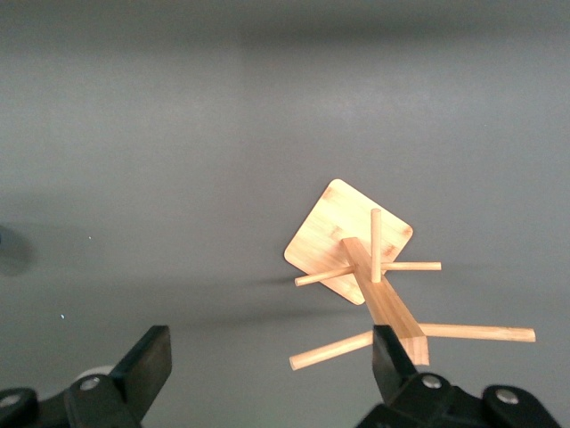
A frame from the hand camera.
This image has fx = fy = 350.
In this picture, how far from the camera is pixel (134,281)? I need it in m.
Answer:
0.602 meters or so.
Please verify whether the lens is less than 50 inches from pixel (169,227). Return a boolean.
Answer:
True
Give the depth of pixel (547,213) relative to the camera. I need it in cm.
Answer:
The camera is 56.6 centimeters from pixel (547,213).
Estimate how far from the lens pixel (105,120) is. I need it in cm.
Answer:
Roughly 56.7 centimeters.
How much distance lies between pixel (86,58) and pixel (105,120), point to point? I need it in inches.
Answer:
Approximately 4.0 inches.
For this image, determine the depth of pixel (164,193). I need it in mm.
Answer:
The camera is 581 millimeters from pixel (164,193).
